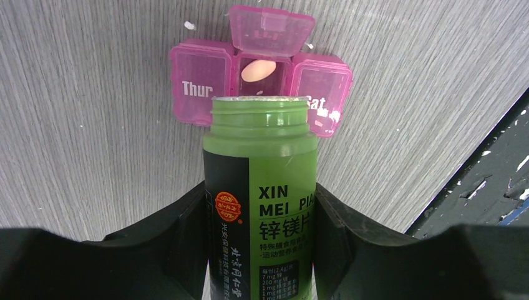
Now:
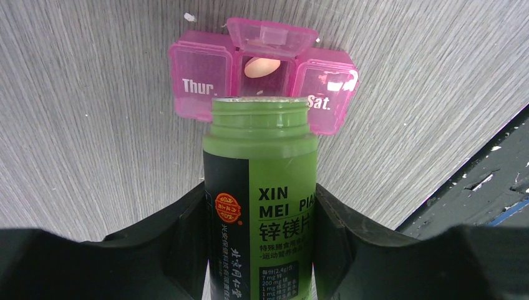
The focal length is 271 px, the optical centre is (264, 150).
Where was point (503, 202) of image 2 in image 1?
[499, 211]
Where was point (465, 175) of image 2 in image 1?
[459, 183]
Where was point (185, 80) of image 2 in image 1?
[185, 83]
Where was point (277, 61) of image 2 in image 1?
[274, 64]
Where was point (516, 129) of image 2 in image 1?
[502, 132]
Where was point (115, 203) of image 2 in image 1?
[104, 223]
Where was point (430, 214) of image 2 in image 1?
[428, 225]
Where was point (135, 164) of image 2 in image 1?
[128, 178]
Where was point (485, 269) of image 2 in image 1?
on the gripper
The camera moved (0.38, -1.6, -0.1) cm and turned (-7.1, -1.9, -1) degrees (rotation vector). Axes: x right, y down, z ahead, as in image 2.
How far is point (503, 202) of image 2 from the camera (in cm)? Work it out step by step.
Match in image 1: (499, 211)
Lens distortion: small
Corrected for the turn = (499, 211) rotated by (7.1, 1.9, 1) degrees = (509, 182)
Parallax in y = 182 - 202 = -20 px
Pixels from centre = 182 - 150 = 32 px
Depth = (focal length * move down - pixels from centre * move ahead) / parallax = (271 * (-1.6) - 32 * (-0.1)) / (-20) = (-433.6 - (-3.2)) / (-20) = -430.4 / (-20) = 21.5 cm
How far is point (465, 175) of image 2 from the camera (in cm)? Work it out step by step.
Match in image 1: (459, 183)
Lens distortion: small
Corrected for the turn = (459, 183) rotated by (7.1, 1.9, 1) degrees = (471, 153)
Parallax in y = 153 - 175 = -22 px
Pixels from centre = 153 - 150 = 3 px
Depth = (focal length * move down - pixels from centre * move ahead) / parallax = (271 * (-1.6) - 3 * (-0.1)) / (-22) = (-433.6 - (-0.3)) / (-22) = -433.3 / (-22) = 19.7 cm
